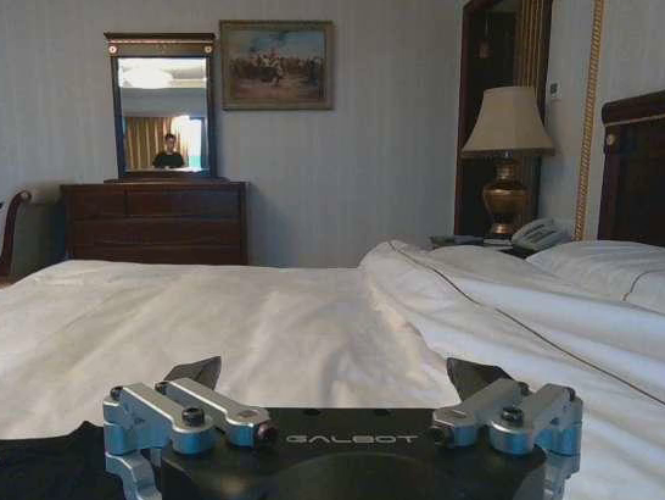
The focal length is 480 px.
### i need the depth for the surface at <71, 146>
333.4 centimetres.

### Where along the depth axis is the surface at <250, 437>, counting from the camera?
13.0 centimetres.

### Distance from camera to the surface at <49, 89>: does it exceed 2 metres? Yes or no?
Yes.

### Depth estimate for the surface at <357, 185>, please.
361.2 centimetres.

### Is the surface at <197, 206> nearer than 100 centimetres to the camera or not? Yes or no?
No.

